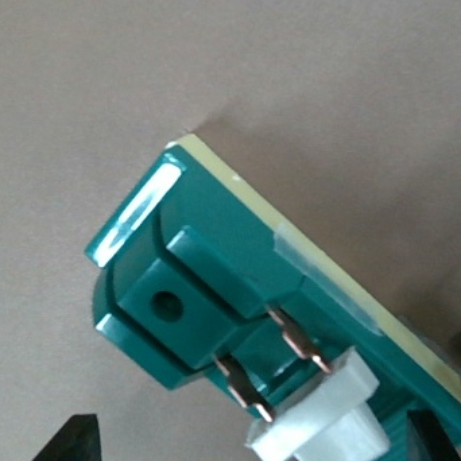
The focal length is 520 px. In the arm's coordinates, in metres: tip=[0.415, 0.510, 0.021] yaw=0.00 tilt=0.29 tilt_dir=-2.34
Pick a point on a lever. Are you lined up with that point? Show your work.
Lever: at (325, 436)
Spot straight below the gripper: (270, 380)
Gap right in the picture ≈ 0.025 m
Gap up in the picture ≈ 0.015 m, ignoring height (the point only appears below the landing spot because of the viewpoint)
Picture right, in the arm's axes = (cos(yaw), sin(yaw)) = (cos(0.00), sin(0.00)) = (1.000, 0.000)
Picture up, in the arm's axes = (-sin(yaw), cos(yaw)) = (0.000, 1.000)
Move = gap right × picture right + gap up × picture up = 0.025 × (1.000, 0.000) + 0.015 × (0.000, 1.000) = (0.025, 0.015) m
New position = tip + move = (0.415, 0.510) + (0.025, 0.015) = (0.440, 0.525) m
Distance to move = √(0.025² + 0.015²) = 0.029 m
Lined up (within 0.02 m)? 0.029 ≥ 0.02, so no
